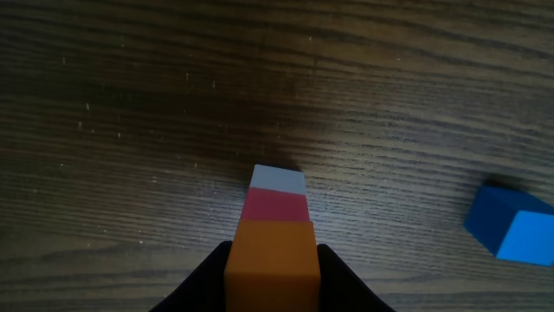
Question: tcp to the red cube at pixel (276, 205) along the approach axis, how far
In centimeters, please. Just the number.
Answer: 2.2

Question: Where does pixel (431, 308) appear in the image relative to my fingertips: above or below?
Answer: below

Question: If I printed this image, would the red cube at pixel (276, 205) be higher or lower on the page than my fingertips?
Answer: higher

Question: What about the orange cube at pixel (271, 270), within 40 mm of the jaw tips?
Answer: yes

